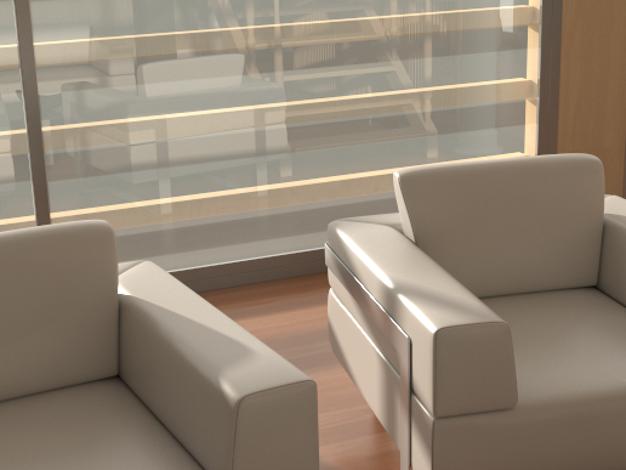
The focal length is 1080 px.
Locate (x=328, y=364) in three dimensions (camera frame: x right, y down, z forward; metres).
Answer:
(0.05, 0.42, 3.49)

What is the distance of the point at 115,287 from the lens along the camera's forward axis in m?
2.44

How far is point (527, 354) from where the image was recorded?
252 centimetres

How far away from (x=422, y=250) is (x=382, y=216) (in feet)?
0.74

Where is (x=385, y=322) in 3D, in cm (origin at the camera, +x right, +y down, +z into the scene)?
(17, 20, 252)

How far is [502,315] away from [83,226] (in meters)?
1.08

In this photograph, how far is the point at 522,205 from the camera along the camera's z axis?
2893 millimetres

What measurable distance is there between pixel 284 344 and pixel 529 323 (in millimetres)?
1162

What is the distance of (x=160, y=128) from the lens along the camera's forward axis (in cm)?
397

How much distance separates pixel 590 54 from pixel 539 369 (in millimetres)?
2543

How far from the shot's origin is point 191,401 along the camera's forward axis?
2.08 m

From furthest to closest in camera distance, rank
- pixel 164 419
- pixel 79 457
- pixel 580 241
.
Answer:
pixel 580 241 → pixel 164 419 → pixel 79 457

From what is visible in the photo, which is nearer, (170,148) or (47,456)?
(47,456)

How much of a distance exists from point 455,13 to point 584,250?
169cm

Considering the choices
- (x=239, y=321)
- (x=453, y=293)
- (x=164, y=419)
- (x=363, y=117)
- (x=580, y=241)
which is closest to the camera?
(x=164, y=419)

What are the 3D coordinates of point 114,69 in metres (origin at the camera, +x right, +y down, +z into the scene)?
(-0.71, -0.59, 3.84)

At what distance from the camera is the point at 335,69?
419cm

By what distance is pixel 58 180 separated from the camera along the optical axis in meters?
3.86

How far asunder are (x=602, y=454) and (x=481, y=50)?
7.85 ft

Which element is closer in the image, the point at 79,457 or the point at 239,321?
the point at 79,457

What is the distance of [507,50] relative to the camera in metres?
4.48

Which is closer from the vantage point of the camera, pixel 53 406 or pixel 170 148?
pixel 53 406

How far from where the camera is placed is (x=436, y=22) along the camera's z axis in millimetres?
4317
